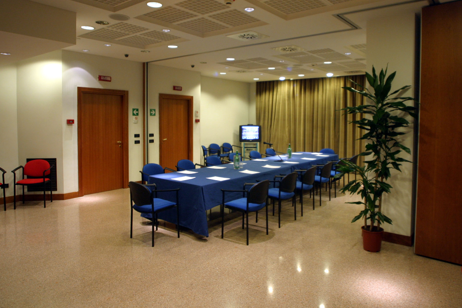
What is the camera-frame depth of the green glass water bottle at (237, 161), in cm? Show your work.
Edges: (236, 150), (236, 169)
Physical size across the view: about 32.9 cm
Size in the image = 169 - 150 = 19 px
Focal length: about 320 px
Depth = focal length * physical size / size in the image = 320 * 32.9 / 19 = 554.1 cm
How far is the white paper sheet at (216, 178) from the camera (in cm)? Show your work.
Edges: (206, 178), (230, 179)
Physical size across the view: about 34.4 cm
Size in the image = sqrt((230 - 206)^2 + (179 - 178)^2) = 24 px
Depth = focal length * physical size / size in the image = 320 * 34.4 / 24 = 458.7 cm
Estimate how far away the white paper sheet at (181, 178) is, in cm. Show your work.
Edges: (171, 179), (195, 177)
Physical size across the view: about 34.6 cm
Size in the image = sqrt((195 - 171)^2 + (179 - 177)^2) = 24 px
Depth = focal length * physical size / size in the image = 320 * 34.6 / 24 = 461.3 cm
